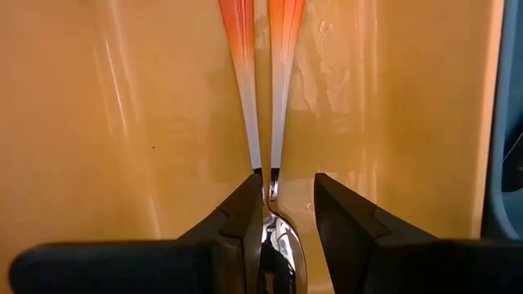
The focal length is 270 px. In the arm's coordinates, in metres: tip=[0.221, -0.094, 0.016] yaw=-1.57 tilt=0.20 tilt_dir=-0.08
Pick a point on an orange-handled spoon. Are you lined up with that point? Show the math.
Orange-handled spoon: at (246, 74)
Where the gripper would land: (282, 181)
Error right in the picture ≈ -0.017 m
Error up in the picture ≈ 0.048 m
Picture right, in the arm's axes = (cos(yaw), sin(yaw)) = (cos(-1.57), sin(-1.57)) = (0.001, -1.000)
Picture up, in the arm's axes = (-sin(yaw), cos(yaw)) = (1.000, 0.001)
Move = error right × picture right + error up × picture up = -0.017 × (0.001, -1.000) + 0.048 × (1.000, 0.001) = (0.048, 0.017) m
New position = tip + move = (0.221, -0.094) + (0.048, 0.017) = (0.269, -0.077) m
Length of the move = √(0.048² + 0.017²) = 0.051 m
Lined up (within 0.02 m)? 0.051 ≥ 0.02, so no
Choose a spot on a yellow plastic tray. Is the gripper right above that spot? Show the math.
Yellow plastic tray: at (99, 122)
Where the gripper would land: (282, 181)
Error right in the picture ≈ -0.074 m
Error up in the picture ≈ 0.029 m
Picture right, in the arm's axes = (cos(yaw), sin(yaw)) = (cos(-1.57), sin(-1.57)) = (0.001, -1.000)
Picture up, in the arm's axes = (-sin(yaw), cos(yaw)) = (1.000, 0.001)
Move = error right × picture right + error up × picture up = -0.074 × (0.001, -1.000) + 0.029 × (1.000, 0.001) = (0.029, 0.074) m
New position = tip + move = (0.221, -0.094) + (0.029, 0.074) = (0.250, -0.020) m
Length of the move = √(0.029² + 0.074²) = 0.079 m
Lined up (within 0.02 m)? 0.079 ≥ 0.02, so no
